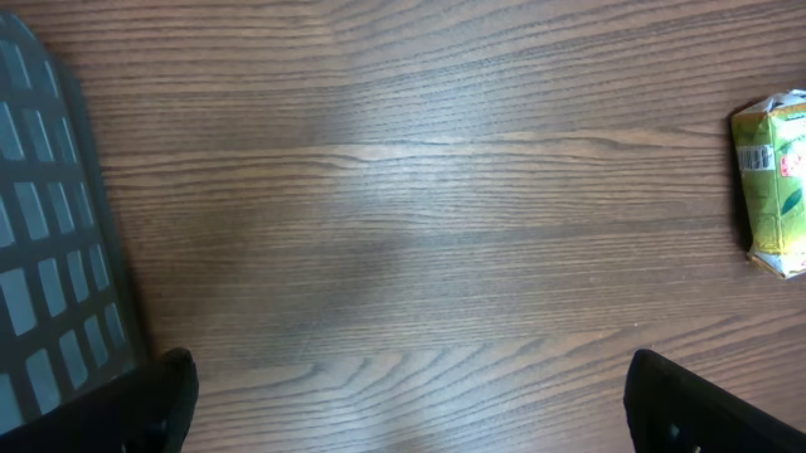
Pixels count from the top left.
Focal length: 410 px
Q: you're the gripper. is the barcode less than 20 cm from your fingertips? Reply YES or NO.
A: NO
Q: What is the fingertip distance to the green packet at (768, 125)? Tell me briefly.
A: 34.9 cm, roughly.
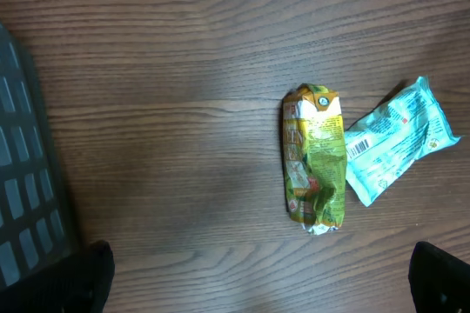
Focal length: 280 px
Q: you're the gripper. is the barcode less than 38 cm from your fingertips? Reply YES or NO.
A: YES
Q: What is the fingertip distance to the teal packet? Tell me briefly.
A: 26.0 cm, roughly.
